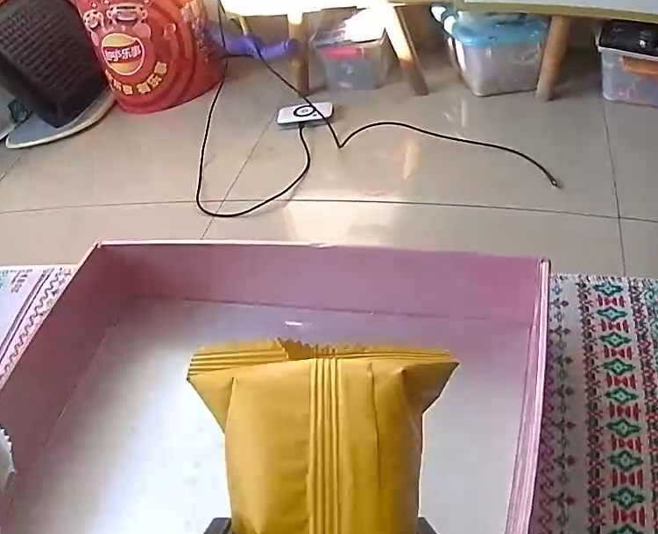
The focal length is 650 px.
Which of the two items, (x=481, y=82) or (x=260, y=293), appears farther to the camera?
(x=481, y=82)

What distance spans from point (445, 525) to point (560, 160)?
826mm

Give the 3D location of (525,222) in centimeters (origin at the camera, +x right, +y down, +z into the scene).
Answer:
(26.9, -6.7, 87.5)

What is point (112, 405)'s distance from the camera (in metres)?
0.328

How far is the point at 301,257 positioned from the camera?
33.1cm

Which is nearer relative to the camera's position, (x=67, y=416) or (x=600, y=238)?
(x=67, y=416)

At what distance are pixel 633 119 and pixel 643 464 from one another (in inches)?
36.31

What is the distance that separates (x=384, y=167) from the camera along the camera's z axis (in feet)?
3.337

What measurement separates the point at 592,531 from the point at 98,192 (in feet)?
3.498

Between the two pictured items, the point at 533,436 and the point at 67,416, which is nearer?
the point at 533,436

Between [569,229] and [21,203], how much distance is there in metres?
0.979

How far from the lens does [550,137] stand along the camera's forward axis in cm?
101.0

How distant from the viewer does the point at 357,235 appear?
91.0 centimetres

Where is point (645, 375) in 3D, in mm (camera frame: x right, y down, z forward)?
(153, 47, 285)

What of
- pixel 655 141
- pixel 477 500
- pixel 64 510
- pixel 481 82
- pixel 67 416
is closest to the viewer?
pixel 477 500

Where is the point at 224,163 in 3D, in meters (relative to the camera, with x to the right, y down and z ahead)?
(-0.175, -0.180, 1.097)

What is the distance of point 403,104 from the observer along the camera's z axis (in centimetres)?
113.9

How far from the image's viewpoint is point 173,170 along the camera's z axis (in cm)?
111.8

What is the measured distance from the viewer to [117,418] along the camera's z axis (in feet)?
1.053

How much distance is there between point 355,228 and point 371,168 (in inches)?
5.53

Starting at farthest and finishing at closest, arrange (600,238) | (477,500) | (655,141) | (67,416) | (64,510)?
(655,141), (600,238), (67,416), (64,510), (477,500)

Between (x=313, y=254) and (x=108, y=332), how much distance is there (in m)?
0.136

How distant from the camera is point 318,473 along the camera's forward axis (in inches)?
4.57
